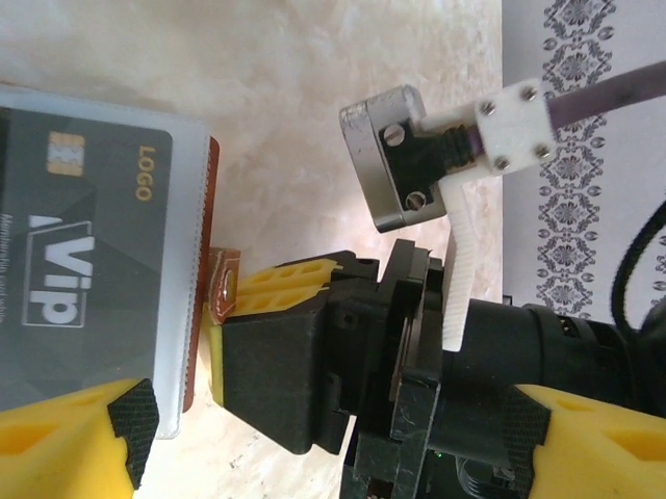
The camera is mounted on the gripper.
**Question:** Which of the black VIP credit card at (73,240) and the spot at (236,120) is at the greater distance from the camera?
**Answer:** The spot at (236,120) is further away.

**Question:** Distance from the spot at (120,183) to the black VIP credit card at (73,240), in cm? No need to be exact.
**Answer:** Roughly 2 cm.

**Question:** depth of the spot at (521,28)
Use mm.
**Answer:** Somewhere near 492 mm.

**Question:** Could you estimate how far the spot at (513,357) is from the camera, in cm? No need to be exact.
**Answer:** It's roughly 13 cm from the lens.

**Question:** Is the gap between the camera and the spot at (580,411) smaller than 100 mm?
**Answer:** yes

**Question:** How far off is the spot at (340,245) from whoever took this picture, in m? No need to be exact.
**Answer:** Somewhere near 0.26 m.

